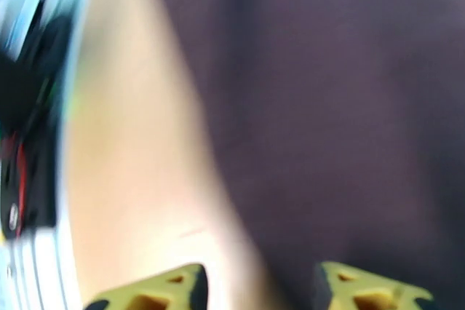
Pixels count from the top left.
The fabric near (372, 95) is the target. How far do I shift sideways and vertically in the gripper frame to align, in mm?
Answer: Go 53 millimetres right and 31 millimetres up.
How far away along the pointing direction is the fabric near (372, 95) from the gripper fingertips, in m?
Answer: Approx. 0.078 metres.
